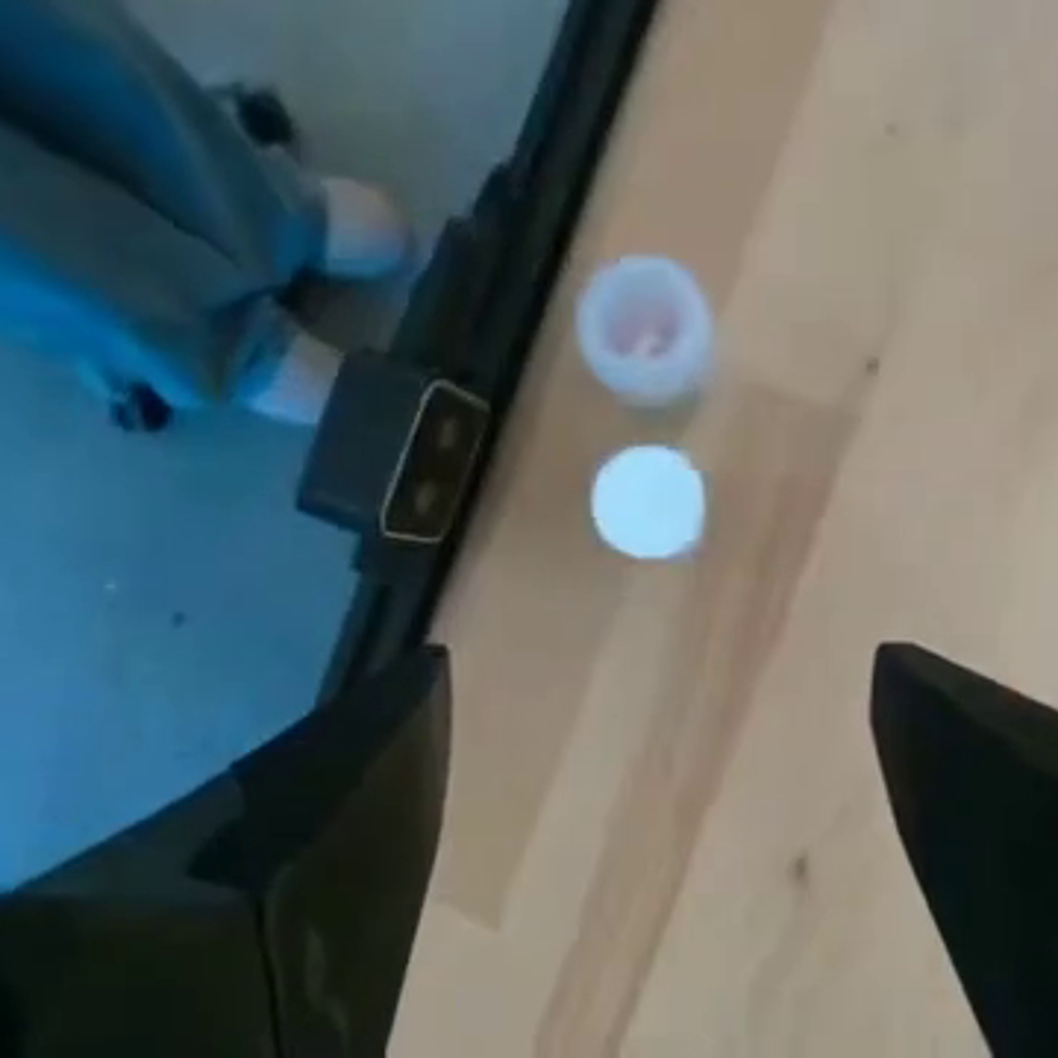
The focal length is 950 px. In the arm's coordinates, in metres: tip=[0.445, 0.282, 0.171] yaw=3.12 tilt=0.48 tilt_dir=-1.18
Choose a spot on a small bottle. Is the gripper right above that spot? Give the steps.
Small bottle: at (645, 321)
Where the gripper would land: (744, 630)
Error right in the image ~ -0.020 m
Error up in the image ~ 0.075 m
Image right, in the arm's axes = (cos(yaw), sin(yaw)) = (cos(3.12), sin(3.12)) = (-1.000, 0.022)
Image up, in the arm's axes = (-sin(yaw), cos(yaw)) = (-0.022, -1.000)
Move = error right * image right + error up * image up = -0.020 * (-1.000, 0.022) + 0.075 * (-0.022, -1.000) = (0.018, -0.075) m
Goal = tip + move = (0.445, 0.282) + (0.018, -0.075) = (0.463, 0.207) m
Length of the move = sqrt(0.018**2 + (-0.075)**2) = 0.077 m
Lined up (within 0.02 m)? 0.077 >= 0.02, so no
